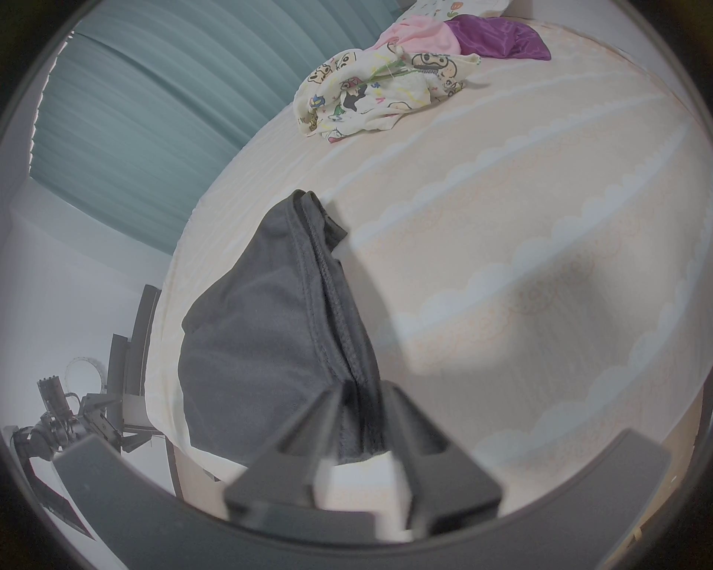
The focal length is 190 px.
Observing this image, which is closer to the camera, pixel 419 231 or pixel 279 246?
pixel 419 231

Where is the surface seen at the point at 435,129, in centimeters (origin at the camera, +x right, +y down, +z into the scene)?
(7.6, -14.9, 14.4)

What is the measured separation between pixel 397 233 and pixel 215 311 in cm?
26.1

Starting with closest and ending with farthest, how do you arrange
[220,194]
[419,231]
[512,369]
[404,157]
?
[512,369] → [419,231] → [404,157] → [220,194]

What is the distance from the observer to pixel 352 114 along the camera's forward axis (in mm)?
197

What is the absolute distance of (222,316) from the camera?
0.734ft

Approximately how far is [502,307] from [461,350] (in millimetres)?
30

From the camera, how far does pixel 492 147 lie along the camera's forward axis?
0.357 ft

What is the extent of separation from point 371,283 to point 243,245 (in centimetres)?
23.4

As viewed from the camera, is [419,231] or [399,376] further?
[419,231]

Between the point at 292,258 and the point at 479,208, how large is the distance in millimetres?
163

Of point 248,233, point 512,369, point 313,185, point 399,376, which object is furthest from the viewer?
point 248,233

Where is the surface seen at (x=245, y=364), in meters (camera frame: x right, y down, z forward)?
(-0.119, 0.084, 0.181)

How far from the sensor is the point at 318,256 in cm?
16.1

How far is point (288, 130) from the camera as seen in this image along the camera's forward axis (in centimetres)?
43.0

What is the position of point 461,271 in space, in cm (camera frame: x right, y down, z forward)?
(5.8, -0.8, 9.8)

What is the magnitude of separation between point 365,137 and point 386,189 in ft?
0.36

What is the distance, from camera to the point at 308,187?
216mm

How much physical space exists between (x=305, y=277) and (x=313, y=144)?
25.6 centimetres

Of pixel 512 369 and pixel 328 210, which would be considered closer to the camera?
pixel 512 369

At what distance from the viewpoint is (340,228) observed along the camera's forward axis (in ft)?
0.52

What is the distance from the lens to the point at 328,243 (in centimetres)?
16.3

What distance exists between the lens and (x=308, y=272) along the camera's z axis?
0.16 m
